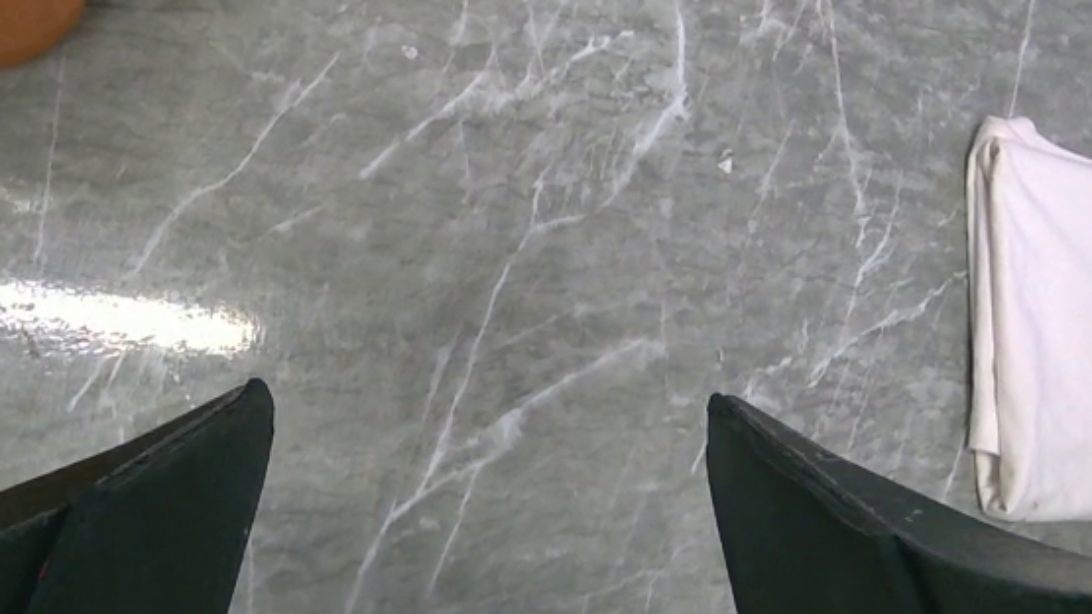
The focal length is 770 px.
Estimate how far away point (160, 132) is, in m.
0.32
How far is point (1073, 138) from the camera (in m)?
0.52
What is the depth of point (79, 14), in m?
0.30
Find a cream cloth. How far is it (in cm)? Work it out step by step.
Location: (1059, 221)
Edge pixels: (1058, 146), (1058, 518)
Size in the image = 518 − 146 = 372 px
Actual size ≈ 23.4 cm
Distance from the camera = focal length × actual size ÷ size in the image = 770 × 23.4 ÷ 372 = 48.4 cm
